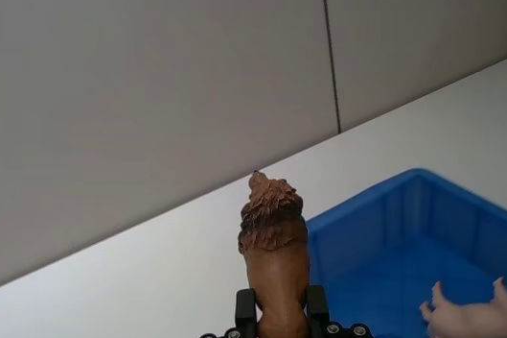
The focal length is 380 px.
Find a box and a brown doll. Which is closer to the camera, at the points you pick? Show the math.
Box: at (382, 203), depth ≈ 33.4 cm
Brown doll: at (276, 267), depth ≈ 17.5 cm
Comparison: 17.5 < 33.4
Closer: brown doll
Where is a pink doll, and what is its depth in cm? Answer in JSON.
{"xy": [490, 322], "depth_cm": 25.2}
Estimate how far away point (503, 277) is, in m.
0.299
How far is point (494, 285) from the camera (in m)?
0.283
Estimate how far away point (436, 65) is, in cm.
63.0
